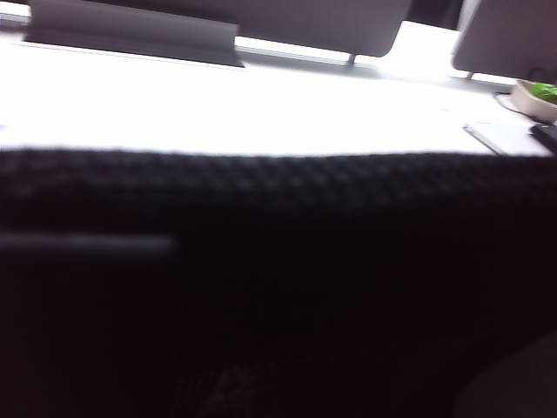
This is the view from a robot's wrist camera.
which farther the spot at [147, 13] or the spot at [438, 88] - the spot at [438, 88]
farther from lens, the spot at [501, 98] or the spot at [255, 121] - the spot at [501, 98]
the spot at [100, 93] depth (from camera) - 58 cm
